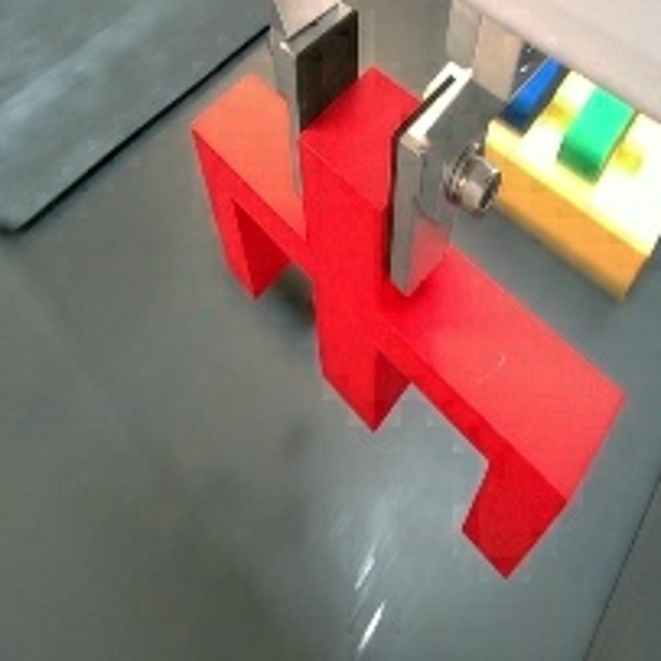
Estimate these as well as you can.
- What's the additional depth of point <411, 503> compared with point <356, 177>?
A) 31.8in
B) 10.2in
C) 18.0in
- B)
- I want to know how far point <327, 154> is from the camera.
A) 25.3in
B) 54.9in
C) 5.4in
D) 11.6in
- C)
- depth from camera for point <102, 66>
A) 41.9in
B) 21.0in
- B)
